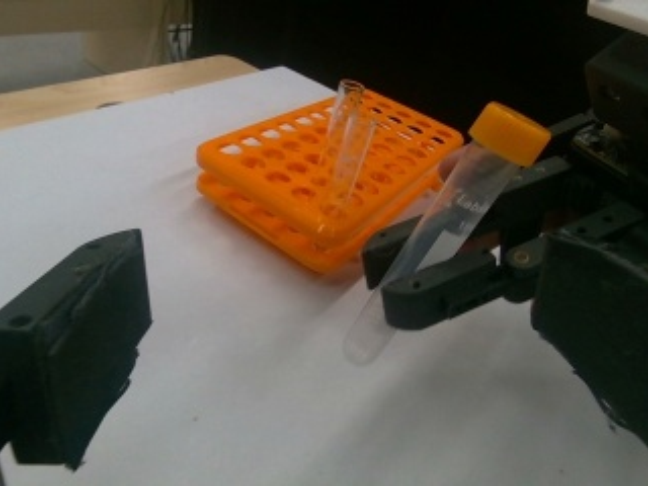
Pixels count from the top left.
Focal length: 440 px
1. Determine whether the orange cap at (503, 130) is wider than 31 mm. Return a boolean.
False
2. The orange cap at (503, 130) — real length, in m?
A ruler laid along the orange cap at (503, 130) would read about 0.019 m.
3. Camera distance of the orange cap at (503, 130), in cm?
The estimated depth of the orange cap at (503, 130) from the camera is 12.3 cm.
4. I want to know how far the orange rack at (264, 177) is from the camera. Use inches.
Looking through the camera, the orange rack at (264, 177) is about 11.5 in away.
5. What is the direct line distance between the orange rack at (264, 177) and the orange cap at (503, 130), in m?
Measured point to point, the orange rack at (264, 177) and the orange cap at (503, 130) are 0.186 m apart.
